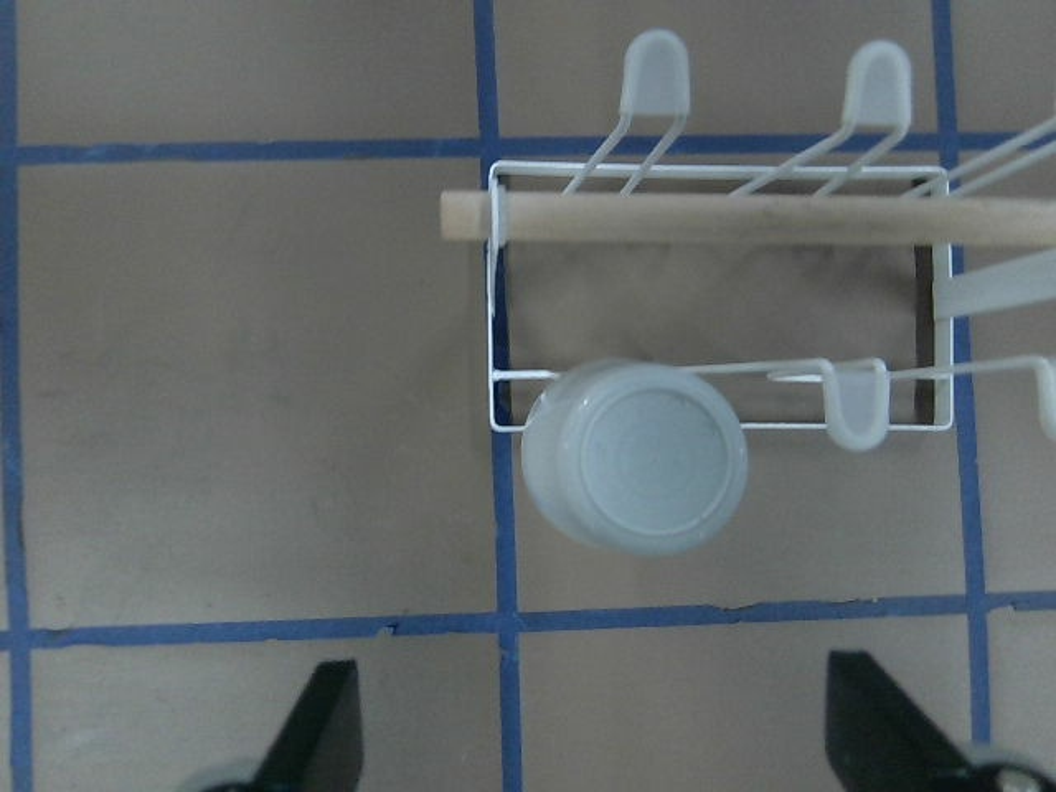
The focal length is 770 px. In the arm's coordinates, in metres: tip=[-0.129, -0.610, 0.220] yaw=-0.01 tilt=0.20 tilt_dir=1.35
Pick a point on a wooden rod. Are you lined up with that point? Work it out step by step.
Wooden rod: pixel (537, 215)
Going straight down, the gripper lands at: (540, 551)
Offset right in the image ≈ -0.006 m
Offset up in the image ≈ 0.110 m
Image right, in the arm's axes = (cos(yaw), sin(yaw)) = (cos(-0.01), sin(-0.01)) = (1.000, -0.010)
Image up, in the arm's axes = (-sin(yaw), cos(yaw)) = (0.010, 1.000)
Move = offset right · image right + offset up · image up = -0.006 · (1.000, -0.010) + 0.110 · (0.010, 1.000) = (-0.005, 0.110) m
Target = tip + move = (-0.129, -0.610) + (-0.005, 0.110) = (-0.134, -0.500) m
Length of the move = √((-0.005)² + 0.110²) = 0.110 m
Lined up (within 0.02 m)? 0.110 ≥ 0.02, so no
